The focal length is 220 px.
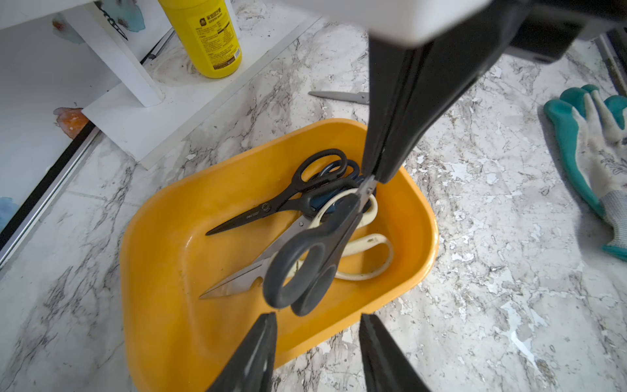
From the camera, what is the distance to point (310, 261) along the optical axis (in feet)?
0.32

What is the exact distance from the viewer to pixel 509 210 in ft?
0.79

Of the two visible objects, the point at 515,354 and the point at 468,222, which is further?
the point at 468,222

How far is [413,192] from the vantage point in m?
0.18

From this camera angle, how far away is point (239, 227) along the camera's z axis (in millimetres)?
247

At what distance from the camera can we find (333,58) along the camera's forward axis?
35.5 centimetres

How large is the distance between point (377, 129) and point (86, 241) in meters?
0.34

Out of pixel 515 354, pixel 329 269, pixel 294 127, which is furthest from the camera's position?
pixel 294 127

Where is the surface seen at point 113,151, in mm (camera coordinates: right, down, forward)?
(-280, -62, 303)

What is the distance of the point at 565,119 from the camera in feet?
0.87

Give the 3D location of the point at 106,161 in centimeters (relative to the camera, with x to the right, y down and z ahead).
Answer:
(-28.4, -4.9, 29.7)

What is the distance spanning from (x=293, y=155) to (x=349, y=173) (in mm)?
61

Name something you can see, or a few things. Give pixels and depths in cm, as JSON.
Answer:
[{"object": "yellow bottle", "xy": [206, 37], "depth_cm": 27.2}, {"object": "yellow-orange storage box", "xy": [170, 271], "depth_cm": 20.6}]

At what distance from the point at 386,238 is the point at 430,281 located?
0.195ft

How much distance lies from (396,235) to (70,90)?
48.1 cm

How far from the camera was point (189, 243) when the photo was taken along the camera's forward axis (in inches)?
9.29

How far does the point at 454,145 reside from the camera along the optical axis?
10.95 inches

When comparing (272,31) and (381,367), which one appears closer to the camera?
(381,367)
